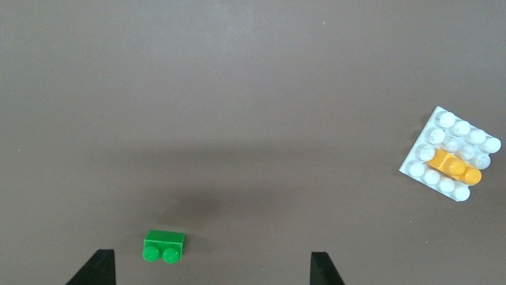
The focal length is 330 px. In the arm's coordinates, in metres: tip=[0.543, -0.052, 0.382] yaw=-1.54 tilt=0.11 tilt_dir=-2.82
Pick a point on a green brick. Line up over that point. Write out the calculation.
Green brick: pixel (161, 244)
Going straight down, the gripper lands at: (221, 126)
Gap right in the image ≈ -0.103 m
Gap up in the image ≈ -0.186 m
Image right, in the arm's axes = (cos(yaw), sin(yaw)) = (cos(-1.54), sin(-1.54)) = (0.031, -1.000)
Image up, in the arm's axes = (-sin(yaw), cos(yaw)) = (1.000, 0.031)
Move = gap right * image right + gap up * image up = -0.103 * (0.031, -1.000) + (-0.186) * (1.000, 0.031) = (-0.189, 0.097) m
Goal = tip + move = (0.543, -0.052) + (-0.189, 0.097) = (0.354, 0.045) m
Length of the move = sqrt((-0.189)^2 + 0.097^2) = 0.212 m
Lined up before the move (within 0.02 m)? 0.212 >= 0.02, so no
